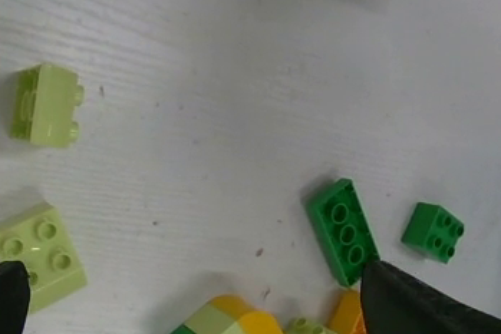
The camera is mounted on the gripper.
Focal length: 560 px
**Question:** Which way would you flick the small pale yellow-green single-stud brick located at (210, 323), right or left from the camera's view, to shrink its gap to the square green lego located at (432, 234)?
**Answer:** right

**Question:** If a vertical line is drawn on the image halfway between the small pale yellow-green single-stud brick located at (210, 323) and the square green lego located at (432, 234), is the square green lego located at (432, 234) to its right or left?
**Answer:** right

